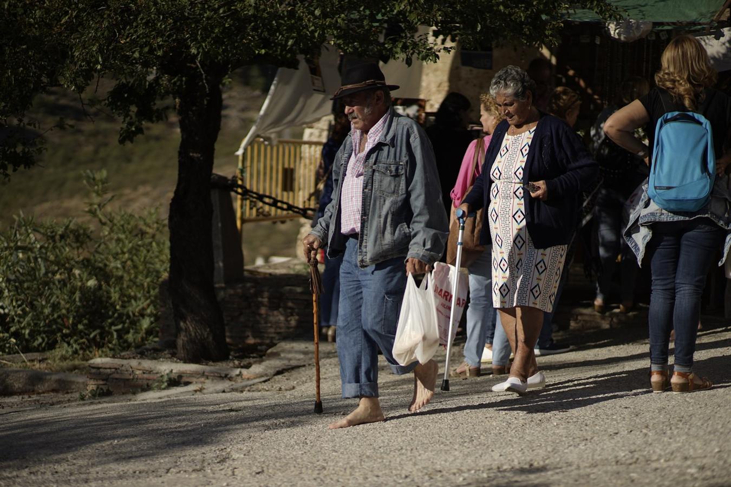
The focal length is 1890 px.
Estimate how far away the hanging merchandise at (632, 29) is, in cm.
1556.2
